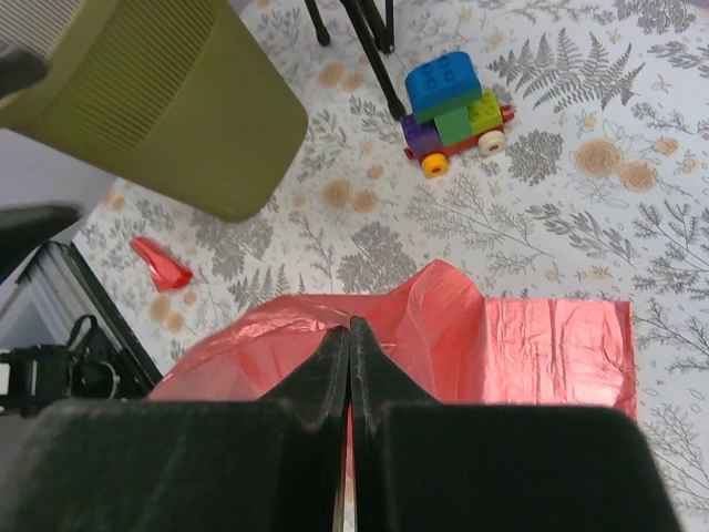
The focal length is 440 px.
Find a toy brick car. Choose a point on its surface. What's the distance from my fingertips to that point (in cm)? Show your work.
Where the fingertips would meet: pixel (350, 327), depth ≈ 14.9 cm
Toy brick car: pixel (456, 116), depth ≈ 42.1 cm
Ahead = object depth − fingertip depth = 42.1 − 14.9 = 27.2 cm
Right of the fingertips ≈ 10.0 cm
Down from the fingertips ≈ -16.8 cm
Total distance = √(ahead² + right² + down²) = √(27.2² + 10.0² + (-16.8)²) = 33.5 cm
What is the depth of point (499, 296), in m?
0.44
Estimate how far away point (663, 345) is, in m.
0.37
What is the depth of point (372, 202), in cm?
52.1
